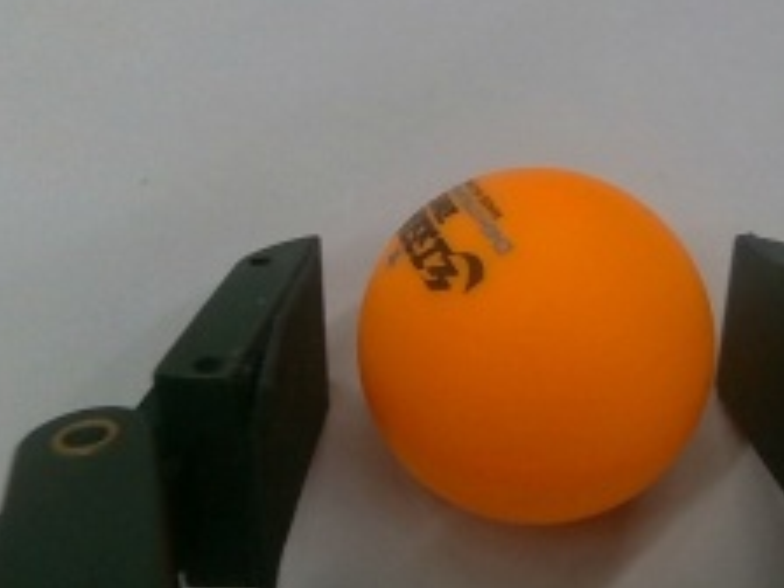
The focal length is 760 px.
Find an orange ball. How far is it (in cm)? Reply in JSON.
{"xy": [537, 344], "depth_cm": 7.2}
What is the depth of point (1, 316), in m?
0.114
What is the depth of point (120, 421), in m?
0.065
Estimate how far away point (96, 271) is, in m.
0.118
